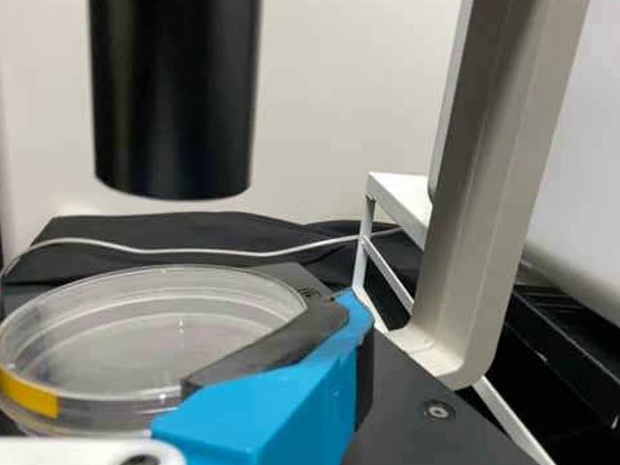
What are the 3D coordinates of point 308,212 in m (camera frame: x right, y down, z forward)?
(-0.002, -0.033, 0.952)

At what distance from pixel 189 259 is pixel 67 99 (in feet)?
0.91

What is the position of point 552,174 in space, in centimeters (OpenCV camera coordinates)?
(15.1, -3.6, 36.2)

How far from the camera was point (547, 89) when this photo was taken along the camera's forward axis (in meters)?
0.23

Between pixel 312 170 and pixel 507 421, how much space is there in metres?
0.59

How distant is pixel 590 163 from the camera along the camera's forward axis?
332 millimetres

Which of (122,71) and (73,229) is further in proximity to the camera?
(73,229)

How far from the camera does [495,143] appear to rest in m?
0.24

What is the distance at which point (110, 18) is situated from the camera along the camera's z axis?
14.7 cm

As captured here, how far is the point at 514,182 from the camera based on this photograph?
0.778 feet

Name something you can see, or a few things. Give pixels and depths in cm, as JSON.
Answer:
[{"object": "black column", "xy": [174, 72], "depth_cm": 14.8}]

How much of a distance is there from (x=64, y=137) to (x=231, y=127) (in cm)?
74.3

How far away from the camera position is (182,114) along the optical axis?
0.15 metres

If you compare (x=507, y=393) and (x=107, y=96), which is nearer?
(x=107, y=96)

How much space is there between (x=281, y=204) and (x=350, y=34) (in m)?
0.28

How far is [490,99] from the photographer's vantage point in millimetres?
238

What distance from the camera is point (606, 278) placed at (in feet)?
1.03

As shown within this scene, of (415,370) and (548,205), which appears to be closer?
(415,370)
